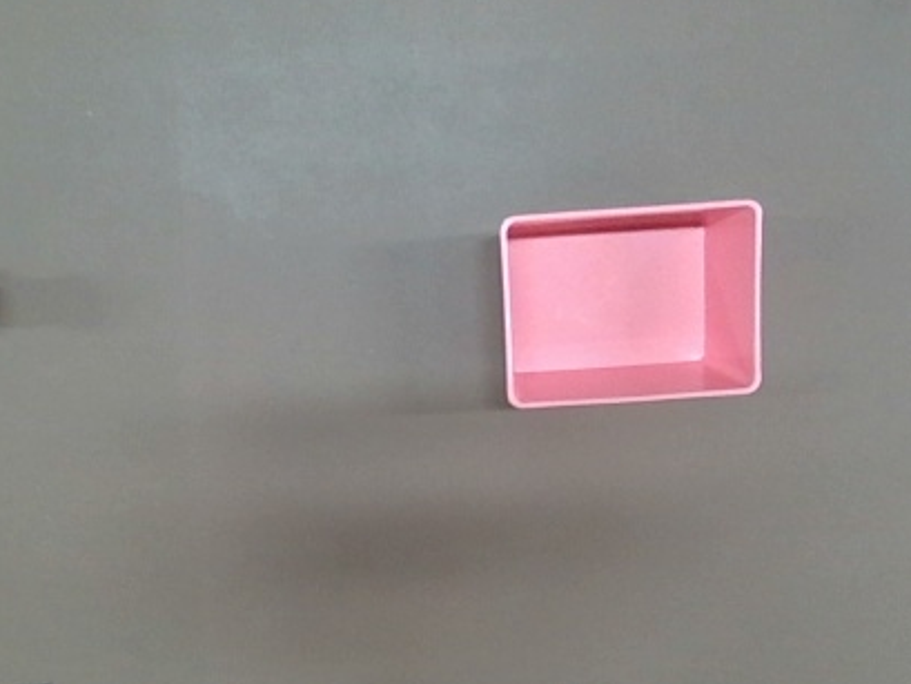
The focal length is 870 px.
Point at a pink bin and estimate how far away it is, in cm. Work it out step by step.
Pixel: (629, 301)
Endpoints: (505, 312), (759, 296)
Size in the image = √((759 - 505)² + (312 - 296)²) = 255 px
Real size ≈ 15.0 cm
Distance = focal length × real size / size in the image = 870 × 15.0 / 255 = 51.2 cm
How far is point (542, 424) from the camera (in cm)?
56.7
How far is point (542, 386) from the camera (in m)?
0.533
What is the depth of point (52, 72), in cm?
53.7
